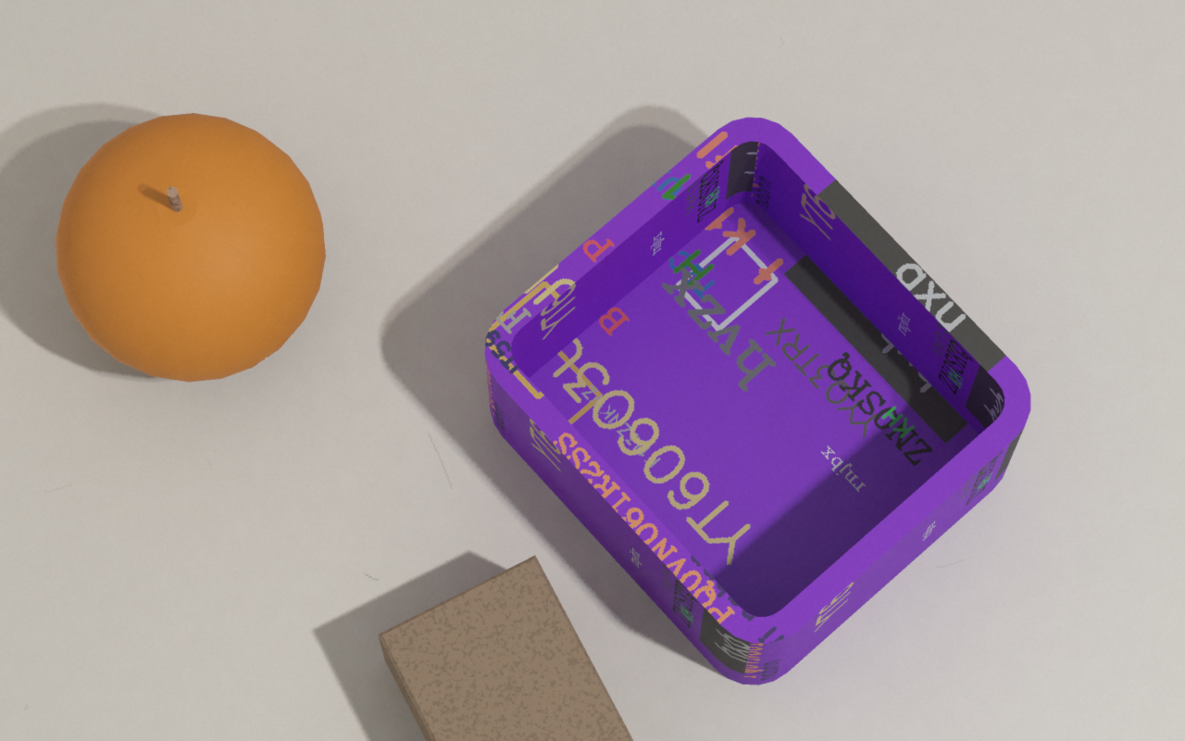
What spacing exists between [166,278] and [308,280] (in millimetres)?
37

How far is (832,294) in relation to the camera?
0.86 m

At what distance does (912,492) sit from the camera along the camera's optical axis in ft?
2.77

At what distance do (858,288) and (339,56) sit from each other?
144 mm

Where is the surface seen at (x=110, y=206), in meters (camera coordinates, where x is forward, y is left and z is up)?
(0.811, 0.111, 0.038)

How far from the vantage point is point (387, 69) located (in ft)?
2.89

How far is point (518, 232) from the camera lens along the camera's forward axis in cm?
86.7

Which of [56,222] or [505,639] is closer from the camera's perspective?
[505,639]

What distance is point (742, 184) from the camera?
0.85 metres

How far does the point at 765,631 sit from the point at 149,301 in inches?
6.29

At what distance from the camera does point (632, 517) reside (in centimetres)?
79.9

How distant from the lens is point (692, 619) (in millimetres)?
815

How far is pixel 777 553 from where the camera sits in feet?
2.76

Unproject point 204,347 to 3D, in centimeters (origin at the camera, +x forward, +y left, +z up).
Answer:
(81.5, 9.0, 0.5)

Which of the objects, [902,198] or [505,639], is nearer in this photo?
[505,639]

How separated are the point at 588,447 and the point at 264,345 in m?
0.08
